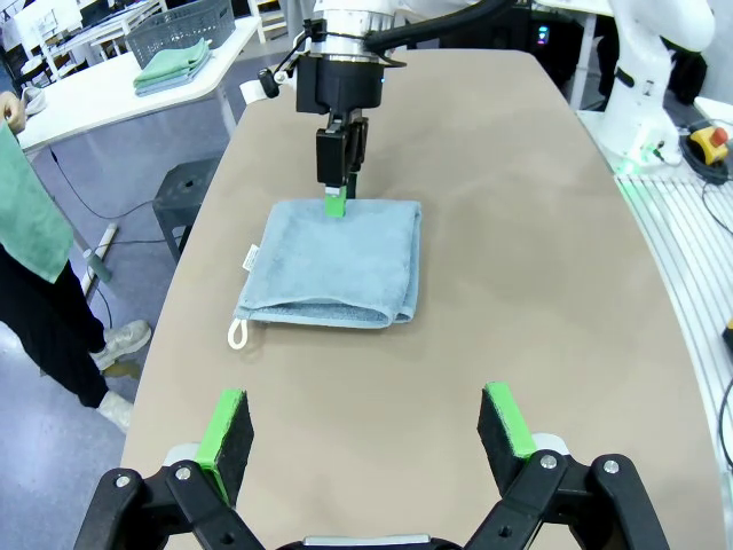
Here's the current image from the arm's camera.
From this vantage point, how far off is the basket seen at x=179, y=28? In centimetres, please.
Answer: Maybe 96 centimetres.
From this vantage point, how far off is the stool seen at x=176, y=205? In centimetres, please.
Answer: Maybe 132 centimetres.
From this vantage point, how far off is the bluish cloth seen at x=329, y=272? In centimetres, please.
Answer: Maybe 45 centimetres.
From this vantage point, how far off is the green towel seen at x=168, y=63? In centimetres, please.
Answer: Maybe 87 centimetres.
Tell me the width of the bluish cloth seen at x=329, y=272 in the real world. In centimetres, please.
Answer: 18 centimetres or so.
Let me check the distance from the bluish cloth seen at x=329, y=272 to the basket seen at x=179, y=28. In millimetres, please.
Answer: About 1017 millimetres, straight-line.
